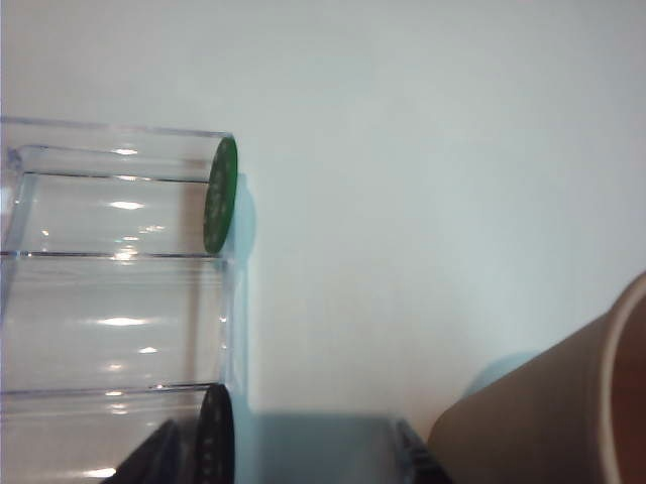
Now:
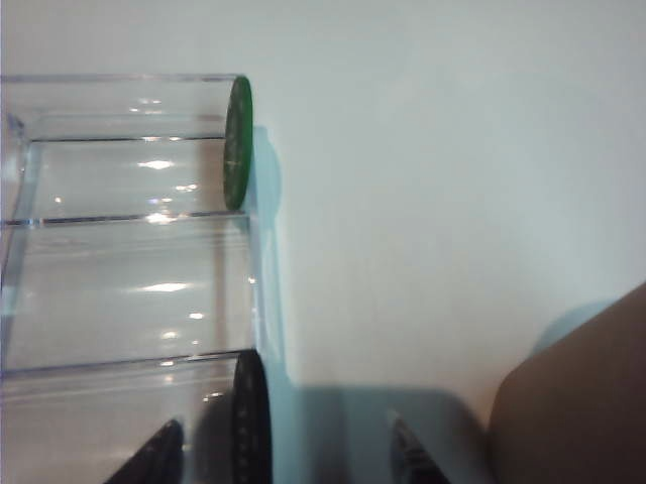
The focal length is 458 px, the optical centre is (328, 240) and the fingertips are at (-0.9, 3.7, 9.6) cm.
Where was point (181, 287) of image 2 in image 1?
[156, 321]
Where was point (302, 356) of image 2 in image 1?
[263, 387]
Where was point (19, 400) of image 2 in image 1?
[2, 419]
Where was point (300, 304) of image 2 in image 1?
[265, 341]
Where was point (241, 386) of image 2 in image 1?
[209, 417]
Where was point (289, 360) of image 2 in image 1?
[251, 391]
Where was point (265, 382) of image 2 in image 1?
[231, 413]
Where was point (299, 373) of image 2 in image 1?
[259, 404]
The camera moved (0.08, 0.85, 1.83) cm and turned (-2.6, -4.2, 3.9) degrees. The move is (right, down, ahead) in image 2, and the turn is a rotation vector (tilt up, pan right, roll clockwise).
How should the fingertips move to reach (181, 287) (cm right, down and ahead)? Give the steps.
Same point in image 1: (156, 321)
Lens distortion: small
Without the rotation = (156, 321) rotated by (2.6, 4.2, -3.9) degrees = (199, 308)
Shift in y = 308 - 287 = 21 px
Pixels from centre = 308 - 240 = 68 px
Depth = (focal length * move down - pixels from centre * move ahead) / shift = (458 * 0.85 - 68 * 1.83) / 21 = (389.3 - 124.44) / 21 = 264.86 / 21 = 12.6 cm
Right of the camera = (x - centre x) * depth / focal length = (181 - 328) * 12.6 / 458 = -4.0 cm
Down from the camera = (y - centre y) * depth / focal length = (287 - 240) * 12.6 / 458 = 1.3 cm
From the fingertips = (right, down, depth) - fingertips = (-4.0, 1.3, 12.6) - (-0.9, 3.7, 9.6) = (-3.1, -2.4, 3.0) cm
Between the fingers? no
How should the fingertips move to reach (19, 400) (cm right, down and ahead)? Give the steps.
Same point in image 1: (2, 419)
Lens distortion: small
Without the rotation = (2, 419) rotated by (2.6, 4.2, -3.9) degrees = (66, 407)
Shift in x = 66 - 19 = 47 px
Pixels from centre = 66 - 328 = -262 px
Depth = (focal length * move right - pixels from centre * move ahead) / shift = (458 * 0.08 - (-262) * 1.83) / 47 = (36.64 - (-479.46)) / 47 = 516.1 / 47 = 11.0 cm
Right of the camera = (x - centre x) * depth / focal length = (19 - 328) * 11.0 / 458 = -7.4 cm
Down from the camera = (y - centre y) * depth / focal length = (400 - 240) * 11.0 / 458 = 3.8 cm
From the fingertips = (right, down, depth) - fingertips = (-7.4, 3.8, 11.0) - (-0.9, 3.7, 9.6) = (-6.5, 0.1, 1.4) cm
Between the fingers? no
